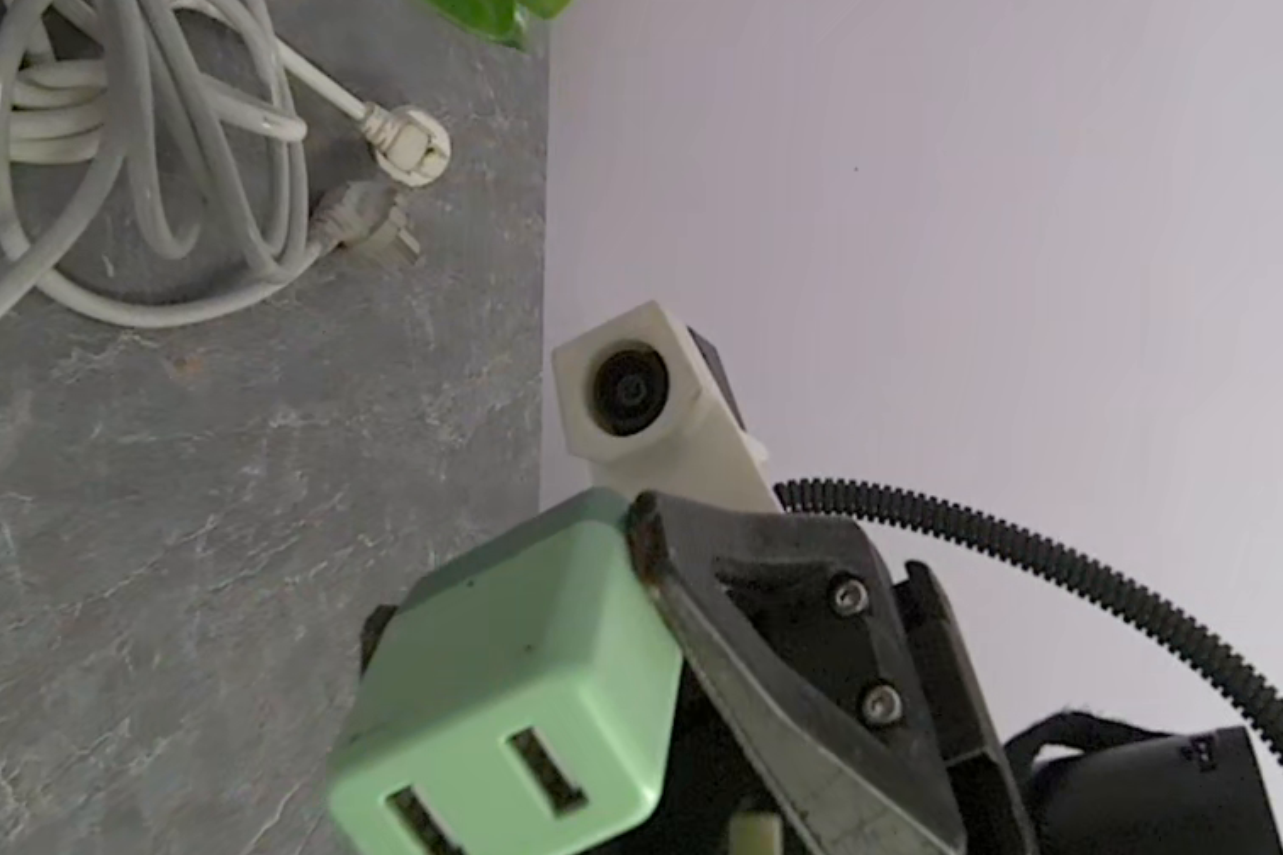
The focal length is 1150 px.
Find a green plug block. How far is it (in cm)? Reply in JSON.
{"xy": [508, 730], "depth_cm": 13.1}
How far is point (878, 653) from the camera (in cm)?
19.2
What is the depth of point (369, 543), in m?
0.515
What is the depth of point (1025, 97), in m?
0.711
